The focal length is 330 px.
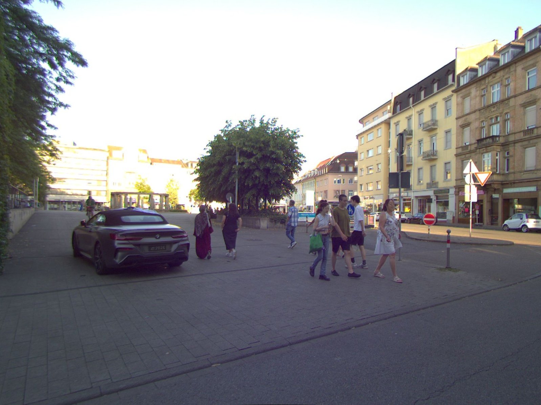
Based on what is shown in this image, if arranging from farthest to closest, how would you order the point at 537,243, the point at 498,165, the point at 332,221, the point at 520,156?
1. the point at 498,165
2. the point at 520,156
3. the point at 537,243
4. the point at 332,221

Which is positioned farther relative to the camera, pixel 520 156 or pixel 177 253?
pixel 520 156

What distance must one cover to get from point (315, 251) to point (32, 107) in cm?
1236

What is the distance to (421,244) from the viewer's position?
13.5 m

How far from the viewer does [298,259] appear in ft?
30.1

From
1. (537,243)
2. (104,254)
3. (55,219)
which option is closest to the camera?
(104,254)

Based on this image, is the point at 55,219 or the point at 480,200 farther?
the point at 480,200

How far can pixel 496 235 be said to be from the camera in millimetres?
18205

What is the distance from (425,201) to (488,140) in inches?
626

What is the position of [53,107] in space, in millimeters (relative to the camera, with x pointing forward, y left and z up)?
(13585, 8678, 3658)

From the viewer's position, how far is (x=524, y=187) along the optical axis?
3105 centimetres

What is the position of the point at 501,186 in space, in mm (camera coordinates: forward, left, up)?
(33777, -23797, 1588)

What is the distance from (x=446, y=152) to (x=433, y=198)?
627 centimetres

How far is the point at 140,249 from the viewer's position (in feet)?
23.1

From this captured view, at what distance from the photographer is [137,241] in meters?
7.03

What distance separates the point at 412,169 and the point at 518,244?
37701 mm

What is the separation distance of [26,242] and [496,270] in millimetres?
13835

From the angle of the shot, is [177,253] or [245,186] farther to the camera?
[245,186]

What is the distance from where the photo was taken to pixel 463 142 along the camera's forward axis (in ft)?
128

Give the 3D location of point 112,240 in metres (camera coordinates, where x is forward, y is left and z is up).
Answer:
(6.84, 3.21, -0.74)

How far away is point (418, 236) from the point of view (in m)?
16.8

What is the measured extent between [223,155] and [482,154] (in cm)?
2879

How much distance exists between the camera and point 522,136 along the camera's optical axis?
31.4 m
